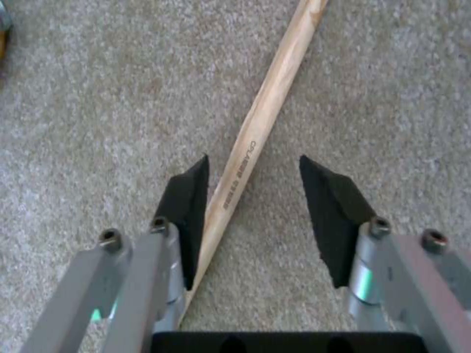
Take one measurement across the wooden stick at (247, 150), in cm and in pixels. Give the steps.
Physical size ≈ 1.6 cm
Edge pixels: (234, 144), (259, 156)
Size in the image = √((259 − 234)² + (156 − 144)²) = 28 px
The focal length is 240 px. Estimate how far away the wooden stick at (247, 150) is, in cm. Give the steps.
Distance from the camera = focal length × physical size / size in the image = 240 × 1.6 / 28 = 13.7 cm
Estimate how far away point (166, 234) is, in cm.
8.0
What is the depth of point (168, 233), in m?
0.080
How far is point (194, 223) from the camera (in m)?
0.094
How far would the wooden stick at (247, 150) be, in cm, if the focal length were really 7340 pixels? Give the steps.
Distance from the camera = focal length × physical size / size in the image = 7340 × 1.6 / 28 = 419.4 cm
